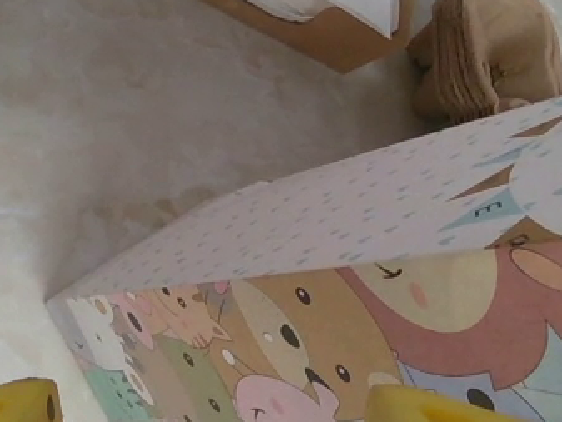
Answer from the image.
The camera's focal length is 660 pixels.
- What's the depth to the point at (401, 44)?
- 0.414 m
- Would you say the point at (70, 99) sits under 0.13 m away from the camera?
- no
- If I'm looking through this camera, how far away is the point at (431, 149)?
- 0.221 m
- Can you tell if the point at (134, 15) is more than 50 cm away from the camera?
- no
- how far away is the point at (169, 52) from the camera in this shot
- 0.377 m
